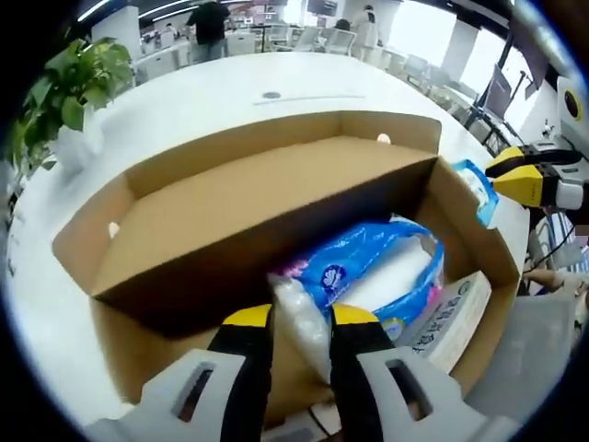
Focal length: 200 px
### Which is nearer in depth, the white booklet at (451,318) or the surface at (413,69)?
The white booklet at (451,318).

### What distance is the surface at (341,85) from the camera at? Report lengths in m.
Around 0.44 m.

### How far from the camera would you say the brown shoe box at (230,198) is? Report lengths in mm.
Around 118 mm.

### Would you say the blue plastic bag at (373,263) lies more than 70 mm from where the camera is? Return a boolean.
True

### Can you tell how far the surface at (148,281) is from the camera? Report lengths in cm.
Around 7 cm.

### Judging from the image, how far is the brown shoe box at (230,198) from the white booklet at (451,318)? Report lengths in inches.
Around 7 in.

